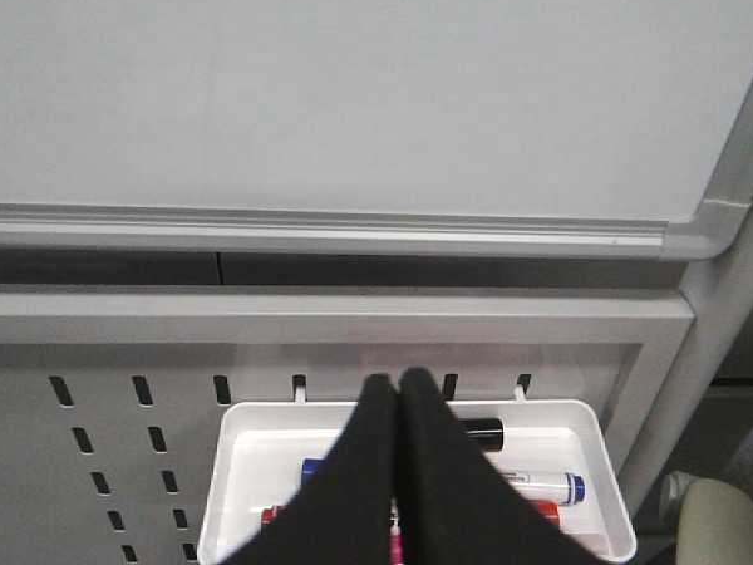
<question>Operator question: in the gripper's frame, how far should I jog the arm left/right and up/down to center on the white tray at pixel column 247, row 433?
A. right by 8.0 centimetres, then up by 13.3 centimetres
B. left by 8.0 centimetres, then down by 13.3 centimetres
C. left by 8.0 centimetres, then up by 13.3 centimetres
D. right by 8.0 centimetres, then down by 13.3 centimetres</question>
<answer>B. left by 8.0 centimetres, then down by 13.3 centimetres</answer>
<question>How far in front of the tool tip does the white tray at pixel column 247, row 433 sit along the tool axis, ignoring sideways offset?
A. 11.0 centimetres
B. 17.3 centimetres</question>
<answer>B. 17.3 centimetres</answer>
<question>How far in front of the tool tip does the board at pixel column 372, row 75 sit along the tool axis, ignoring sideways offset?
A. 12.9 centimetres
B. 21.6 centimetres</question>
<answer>A. 12.9 centimetres</answer>
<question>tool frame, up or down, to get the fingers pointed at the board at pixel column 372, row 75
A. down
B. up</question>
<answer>B. up</answer>
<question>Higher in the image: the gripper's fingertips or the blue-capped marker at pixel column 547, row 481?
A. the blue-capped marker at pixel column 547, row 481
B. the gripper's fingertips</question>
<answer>B. the gripper's fingertips</answer>
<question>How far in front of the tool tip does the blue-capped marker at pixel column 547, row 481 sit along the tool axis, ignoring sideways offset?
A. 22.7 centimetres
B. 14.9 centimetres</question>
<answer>B. 14.9 centimetres</answer>
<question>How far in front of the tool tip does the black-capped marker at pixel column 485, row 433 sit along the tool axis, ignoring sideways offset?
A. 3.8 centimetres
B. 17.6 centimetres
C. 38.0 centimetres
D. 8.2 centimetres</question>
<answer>B. 17.6 centimetres</answer>
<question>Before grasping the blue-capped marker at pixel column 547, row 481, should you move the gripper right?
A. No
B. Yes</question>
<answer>B. Yes</answer>
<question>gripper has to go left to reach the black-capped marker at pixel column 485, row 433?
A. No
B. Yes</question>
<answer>A. No</answer>
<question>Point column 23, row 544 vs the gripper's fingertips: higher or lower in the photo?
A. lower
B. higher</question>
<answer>A. lower</answer>
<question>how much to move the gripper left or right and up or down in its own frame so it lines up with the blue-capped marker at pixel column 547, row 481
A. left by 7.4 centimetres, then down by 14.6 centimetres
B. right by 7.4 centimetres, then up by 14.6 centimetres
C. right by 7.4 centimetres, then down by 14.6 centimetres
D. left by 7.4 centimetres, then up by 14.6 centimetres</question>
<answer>C. right by 7.4 centimetres, then down by 14.6 centimetres</answer>
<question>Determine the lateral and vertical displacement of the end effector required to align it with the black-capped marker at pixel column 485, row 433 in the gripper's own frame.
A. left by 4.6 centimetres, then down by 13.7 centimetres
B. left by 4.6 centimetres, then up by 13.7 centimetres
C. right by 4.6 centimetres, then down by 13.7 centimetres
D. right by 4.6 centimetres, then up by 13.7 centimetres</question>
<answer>C. right by 4.6 centimetres, then down by 13.7 centimetres</answer>
